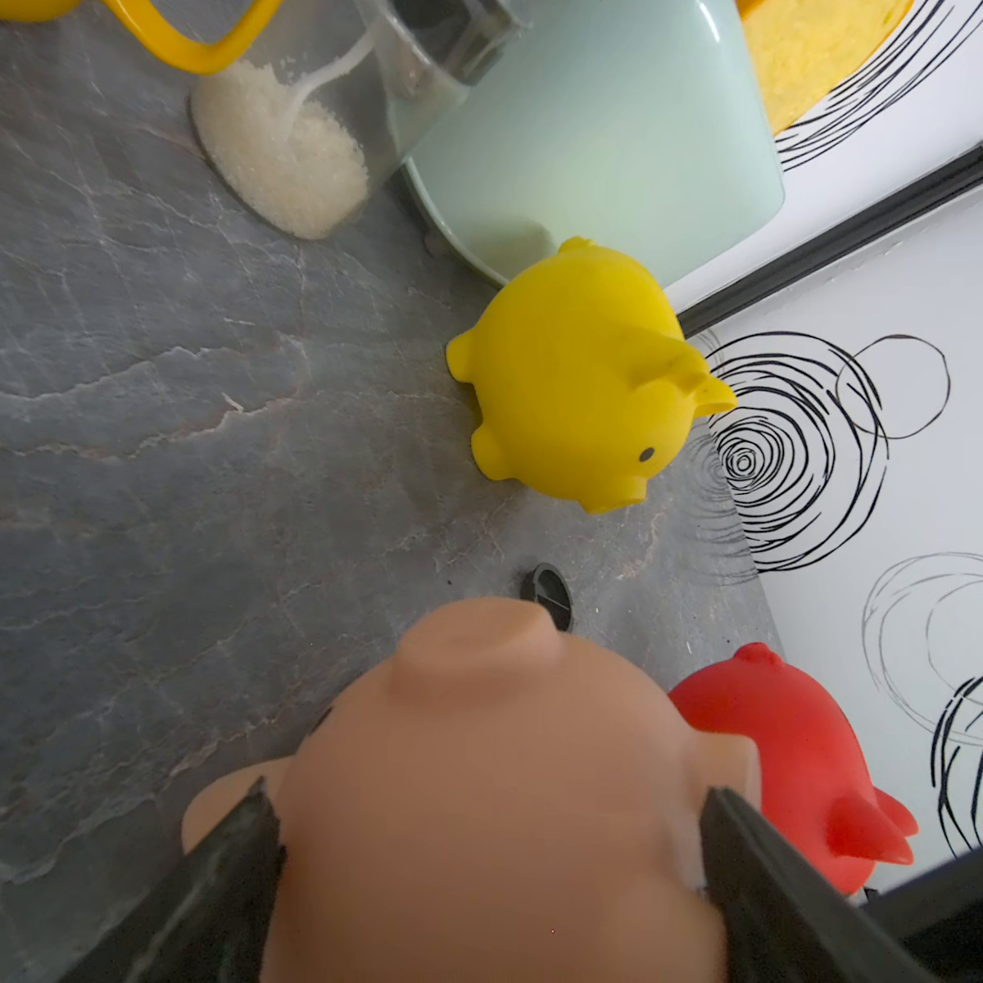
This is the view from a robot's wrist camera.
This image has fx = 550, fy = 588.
How wide does the hand have to open to take the yellow piggy bank at (576, 360)? I'd say 11.1 cm.
